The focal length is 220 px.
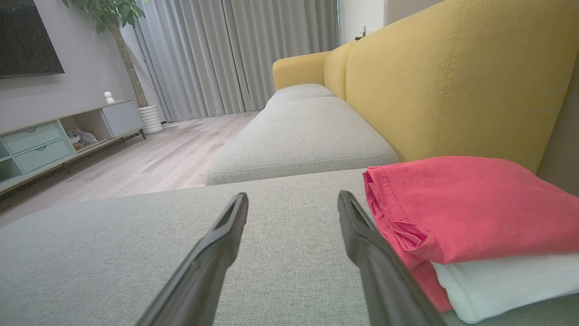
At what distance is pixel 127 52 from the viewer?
2742 millimetres

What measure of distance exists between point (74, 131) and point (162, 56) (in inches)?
72.57

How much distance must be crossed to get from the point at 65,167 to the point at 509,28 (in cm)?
304.0

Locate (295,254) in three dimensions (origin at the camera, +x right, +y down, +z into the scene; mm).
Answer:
(6, 79, 239)

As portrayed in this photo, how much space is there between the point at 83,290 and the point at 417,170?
37.8 centimetres

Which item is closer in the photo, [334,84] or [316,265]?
[316,265]

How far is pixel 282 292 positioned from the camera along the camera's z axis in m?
0.202

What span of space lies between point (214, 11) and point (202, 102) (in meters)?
1.270

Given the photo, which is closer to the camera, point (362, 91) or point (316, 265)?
point (316, 265)

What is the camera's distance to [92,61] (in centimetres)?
249.5

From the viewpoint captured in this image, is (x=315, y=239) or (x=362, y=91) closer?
(x=315, y=239)

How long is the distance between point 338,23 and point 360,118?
2.959m

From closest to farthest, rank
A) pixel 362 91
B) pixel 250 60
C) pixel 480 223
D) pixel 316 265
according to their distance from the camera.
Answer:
pixel 480 223 < pixel 316 265 < pixel 362 91 < pixel 250 60

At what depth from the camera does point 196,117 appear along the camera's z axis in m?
3.710

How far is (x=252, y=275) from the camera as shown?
0.222 meters

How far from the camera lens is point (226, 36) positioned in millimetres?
3188

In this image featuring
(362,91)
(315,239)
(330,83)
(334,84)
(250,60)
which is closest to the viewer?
(315,239)

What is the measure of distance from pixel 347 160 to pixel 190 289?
21.68 inches

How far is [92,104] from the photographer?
2.451 meters

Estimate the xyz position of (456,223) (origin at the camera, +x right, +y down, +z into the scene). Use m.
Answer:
(0.135, 0.035, 0.178)

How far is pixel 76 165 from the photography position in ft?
7.165

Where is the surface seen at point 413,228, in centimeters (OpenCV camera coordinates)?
(10.1, 3.9, 18.1)

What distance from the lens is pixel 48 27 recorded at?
200.1 cm
